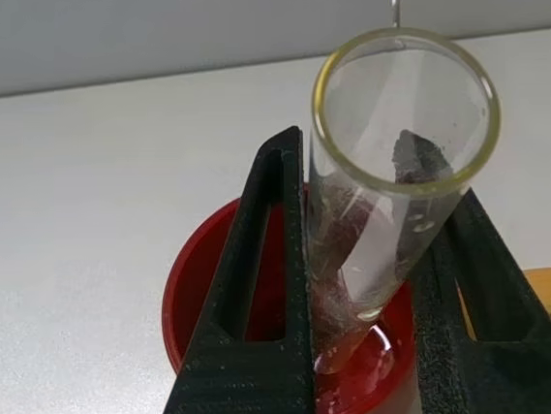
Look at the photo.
Operator: Which of these two is further from the camera: pixel column 550, row 291, pixel column 132, row 218?
Robot: pixel column 132, row 218
Operator: Measure how far pixel column 30, row 32 and pixel column 550, row 291 are from each other. Answer in mm.
Robot: 306
Operator: Is pixel column 406, row 17 less than 430 mm from the camera? (Y/N)
Robot: Y.
Operator: Need depth of pixel column 30, row 32 from the camera. Answer in mm.
Robot: 354
